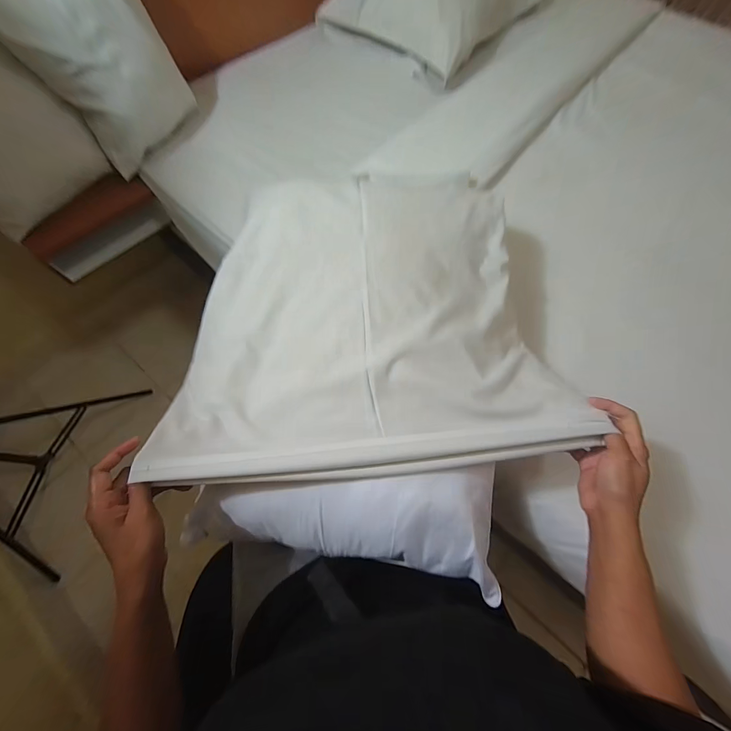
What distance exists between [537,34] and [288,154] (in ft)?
3.490

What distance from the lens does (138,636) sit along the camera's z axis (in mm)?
291

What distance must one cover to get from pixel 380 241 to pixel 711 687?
2.856ft

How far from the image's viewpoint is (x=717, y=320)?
0.939 metres

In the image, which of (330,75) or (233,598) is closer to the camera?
(233,598)

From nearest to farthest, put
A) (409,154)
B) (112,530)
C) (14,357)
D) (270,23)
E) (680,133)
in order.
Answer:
(112,530)
(409,154)
(270,23)
(14,357)
(680,133)

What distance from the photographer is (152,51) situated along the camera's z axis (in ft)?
2.285

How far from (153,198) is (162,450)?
74.9 cm

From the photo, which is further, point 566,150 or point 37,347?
point 37,347

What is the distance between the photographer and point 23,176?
625 mm

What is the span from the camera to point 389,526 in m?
0.357

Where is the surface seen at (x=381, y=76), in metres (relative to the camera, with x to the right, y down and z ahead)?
(0.048, -0.873, 0.945)

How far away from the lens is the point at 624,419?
36.3cm

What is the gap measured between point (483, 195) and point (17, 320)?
145.4cm

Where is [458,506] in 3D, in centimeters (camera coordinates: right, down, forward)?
(10.8, 16.4, 36.2)

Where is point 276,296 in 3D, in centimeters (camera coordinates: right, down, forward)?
(-12.6, -9.7, 44.1)

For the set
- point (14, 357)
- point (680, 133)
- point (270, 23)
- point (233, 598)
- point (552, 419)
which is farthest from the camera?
point (680, 133)

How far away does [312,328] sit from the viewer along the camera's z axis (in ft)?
1.335

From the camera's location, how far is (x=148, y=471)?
33.9 centimetres

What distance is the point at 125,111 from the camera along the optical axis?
26.30 inches

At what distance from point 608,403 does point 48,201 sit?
1105mm

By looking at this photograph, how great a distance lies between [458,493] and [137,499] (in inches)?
13.57

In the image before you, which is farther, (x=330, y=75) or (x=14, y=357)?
(x=14, y=357)
